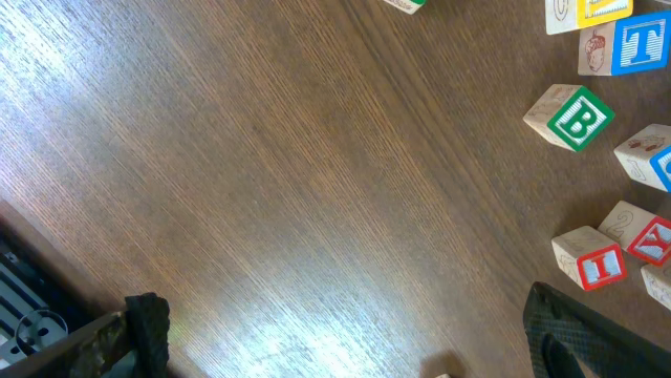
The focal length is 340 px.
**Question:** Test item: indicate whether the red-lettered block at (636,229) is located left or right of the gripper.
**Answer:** right

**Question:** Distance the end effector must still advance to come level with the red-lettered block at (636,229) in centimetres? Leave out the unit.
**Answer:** 13.0

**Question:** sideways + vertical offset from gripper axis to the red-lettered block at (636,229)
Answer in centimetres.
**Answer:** right 21.1 / down 5.6

